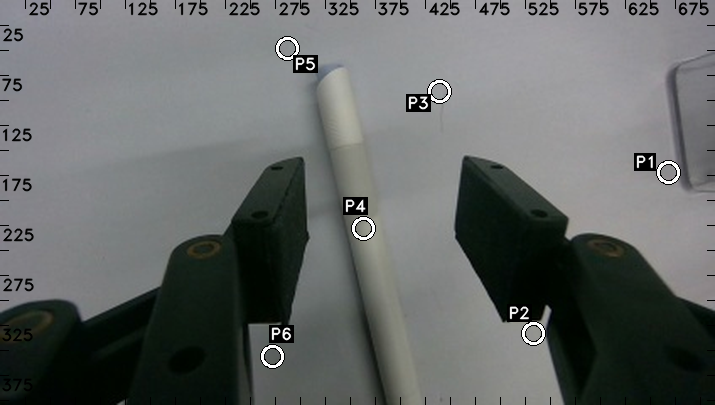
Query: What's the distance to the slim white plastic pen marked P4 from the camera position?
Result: 131 mm
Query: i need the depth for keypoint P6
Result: 133 mm
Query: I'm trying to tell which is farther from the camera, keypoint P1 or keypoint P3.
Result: keypoint P1
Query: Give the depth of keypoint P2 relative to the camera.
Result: 157 mm
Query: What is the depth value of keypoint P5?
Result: 133 mm
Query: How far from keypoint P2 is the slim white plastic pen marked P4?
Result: 91 mm
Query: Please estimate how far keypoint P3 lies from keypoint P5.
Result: 61 mm
